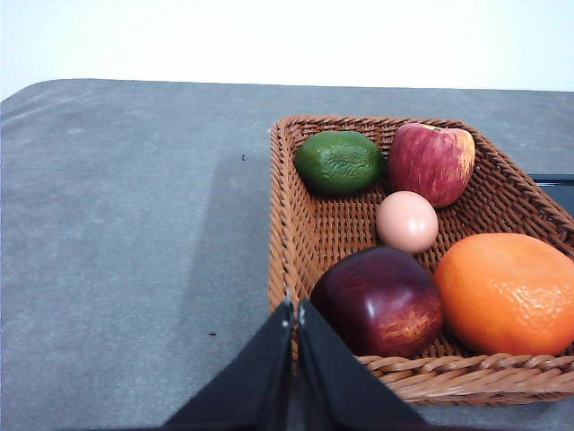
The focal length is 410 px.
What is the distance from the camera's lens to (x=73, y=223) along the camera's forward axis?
348 mm

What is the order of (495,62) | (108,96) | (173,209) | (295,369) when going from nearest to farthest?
(295,369) → (173,209) → (108,96) → (495,62)

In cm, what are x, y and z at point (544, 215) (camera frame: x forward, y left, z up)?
(28.1, -16.9, 0.0)

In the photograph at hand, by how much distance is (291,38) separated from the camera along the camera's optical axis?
26.47 inches

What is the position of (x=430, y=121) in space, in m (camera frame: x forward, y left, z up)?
(0.408, -0.132, 0.093)

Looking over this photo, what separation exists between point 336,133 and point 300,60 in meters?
0.383

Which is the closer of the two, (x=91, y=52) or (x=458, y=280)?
(x=458, y=280)

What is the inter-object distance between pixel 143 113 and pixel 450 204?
0.424m

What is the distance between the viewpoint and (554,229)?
0.895 feet

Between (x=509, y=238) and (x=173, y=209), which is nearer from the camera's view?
(x=509, y=238)

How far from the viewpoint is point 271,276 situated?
0.211m

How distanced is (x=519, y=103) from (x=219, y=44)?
50.0 centimetres

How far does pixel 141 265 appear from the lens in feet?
1.011

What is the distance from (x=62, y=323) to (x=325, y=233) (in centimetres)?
19.3

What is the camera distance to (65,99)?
607mm

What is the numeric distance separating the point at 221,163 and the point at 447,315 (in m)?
0.304

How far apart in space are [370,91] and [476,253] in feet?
1.748

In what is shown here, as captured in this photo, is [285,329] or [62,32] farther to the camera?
[62,32]

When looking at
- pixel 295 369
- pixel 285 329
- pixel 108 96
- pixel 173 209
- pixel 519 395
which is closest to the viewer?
pixel 285 329

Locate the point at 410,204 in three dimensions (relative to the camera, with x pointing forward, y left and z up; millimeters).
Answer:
(301, -83, 8)

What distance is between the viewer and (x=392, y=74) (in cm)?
71.5

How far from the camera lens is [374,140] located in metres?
0.411

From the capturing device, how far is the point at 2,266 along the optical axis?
0.300 meters
